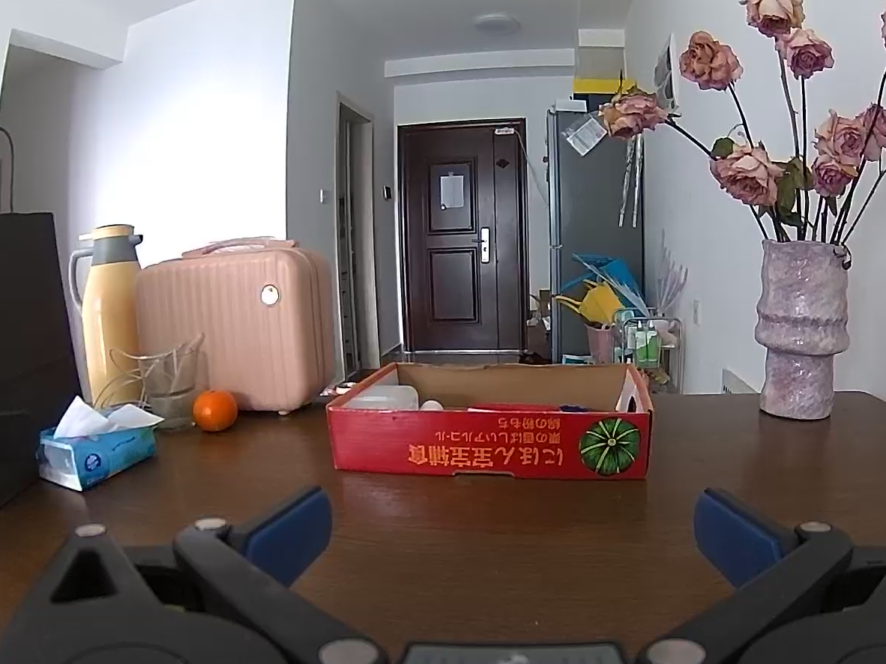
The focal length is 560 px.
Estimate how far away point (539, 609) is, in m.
0.336
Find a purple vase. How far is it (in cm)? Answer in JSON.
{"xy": [802, 303], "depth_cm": 65.0}
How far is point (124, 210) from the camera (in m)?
2.805
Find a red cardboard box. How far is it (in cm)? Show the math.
Pixel: (527, 439)
Edge pixels: (328, 420), (651, 422)
Apparent size = √((651 − 328)² + (422 − 420)²) = 323 px
True size ≈ 32.2 cm
Distance from the camera = focal length × true size / apparent size = 560 × 32.2 / 323 = 55.8 cm
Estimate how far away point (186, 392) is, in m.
0.695
